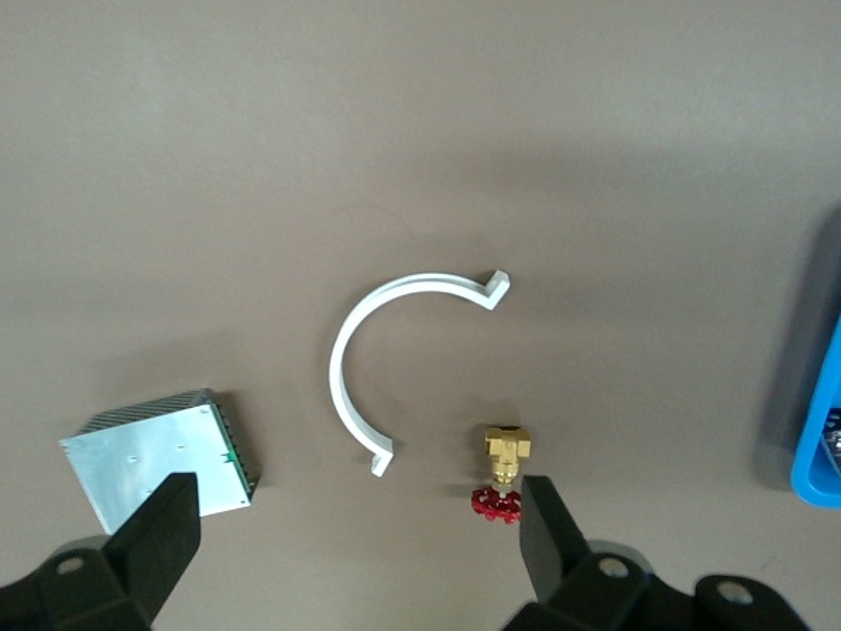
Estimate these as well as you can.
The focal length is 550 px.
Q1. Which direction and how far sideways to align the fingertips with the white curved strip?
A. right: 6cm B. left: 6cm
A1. A.

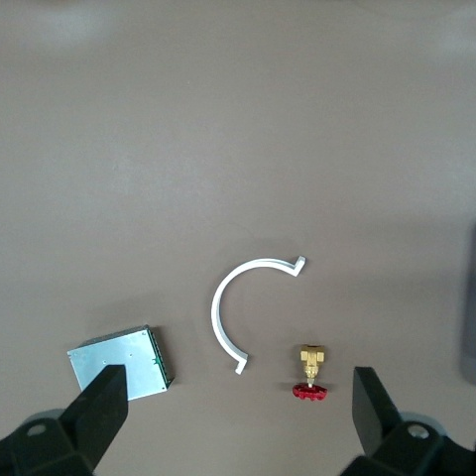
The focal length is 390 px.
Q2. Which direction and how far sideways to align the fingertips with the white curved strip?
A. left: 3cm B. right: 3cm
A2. A.

